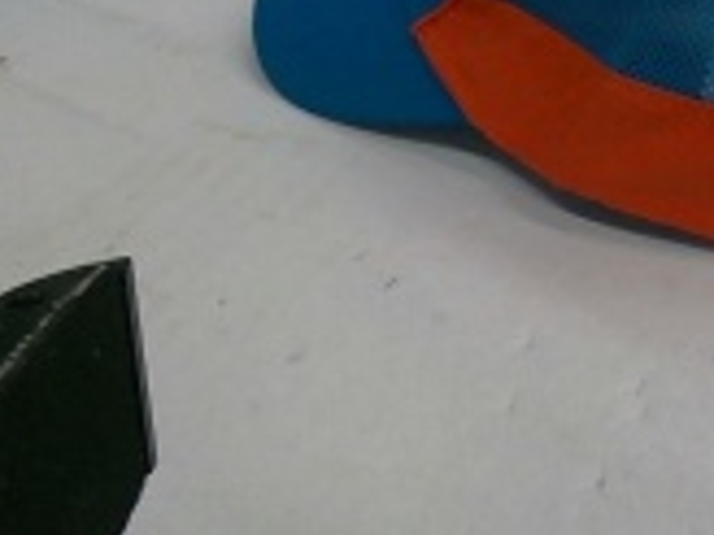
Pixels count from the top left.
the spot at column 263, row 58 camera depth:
32.5 centimeters.
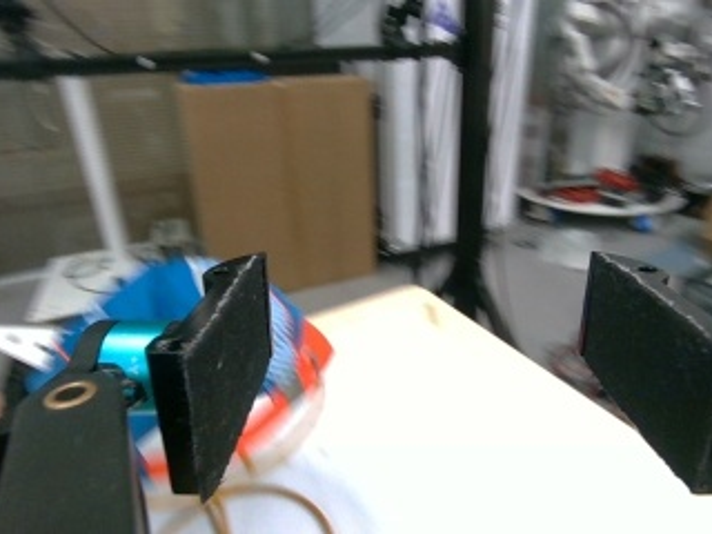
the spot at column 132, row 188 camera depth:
235.6 centimeters.
